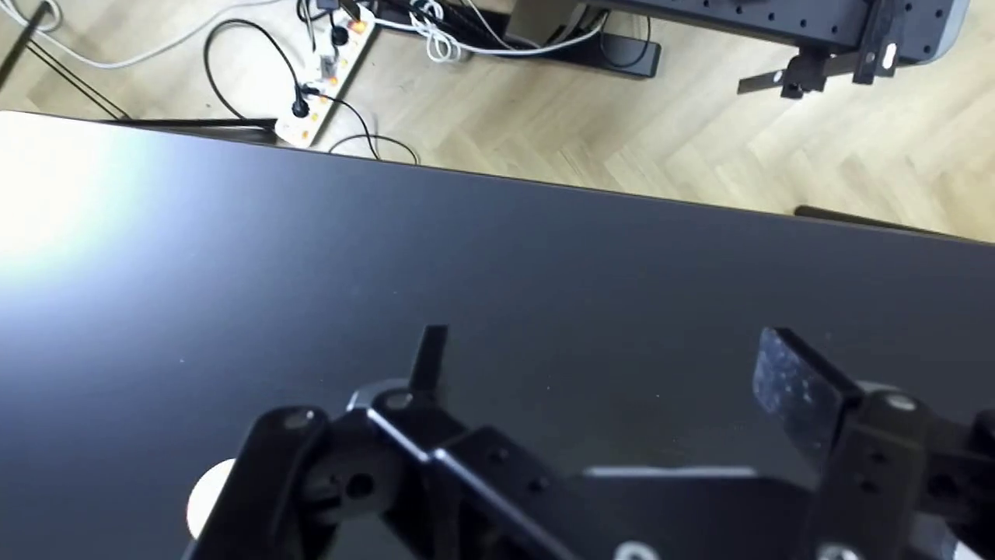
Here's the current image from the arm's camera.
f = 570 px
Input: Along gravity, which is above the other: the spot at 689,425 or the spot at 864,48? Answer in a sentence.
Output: The spot at 864,48 is higher.
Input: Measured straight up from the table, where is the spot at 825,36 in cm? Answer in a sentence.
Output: It's 1.6 centimetres up.
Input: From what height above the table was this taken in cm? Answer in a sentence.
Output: The camera is at 55.4 centimetres.
